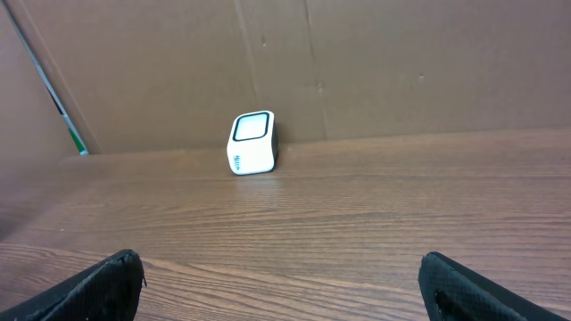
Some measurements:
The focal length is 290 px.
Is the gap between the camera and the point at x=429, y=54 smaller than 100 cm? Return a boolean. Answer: True
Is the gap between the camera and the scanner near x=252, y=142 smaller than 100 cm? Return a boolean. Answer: True
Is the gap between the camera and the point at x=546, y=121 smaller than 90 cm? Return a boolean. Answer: True
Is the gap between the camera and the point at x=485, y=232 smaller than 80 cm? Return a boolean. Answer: True
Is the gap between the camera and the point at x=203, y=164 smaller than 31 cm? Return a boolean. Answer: False
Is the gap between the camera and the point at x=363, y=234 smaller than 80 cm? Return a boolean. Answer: True
